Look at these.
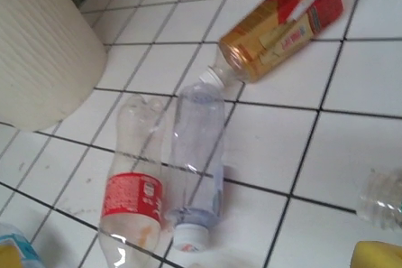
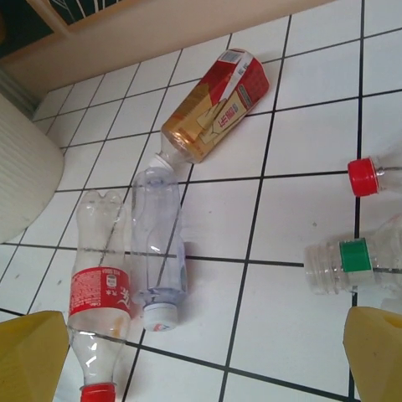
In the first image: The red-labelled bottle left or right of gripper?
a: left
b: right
a
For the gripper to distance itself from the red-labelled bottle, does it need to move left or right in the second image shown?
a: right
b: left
a
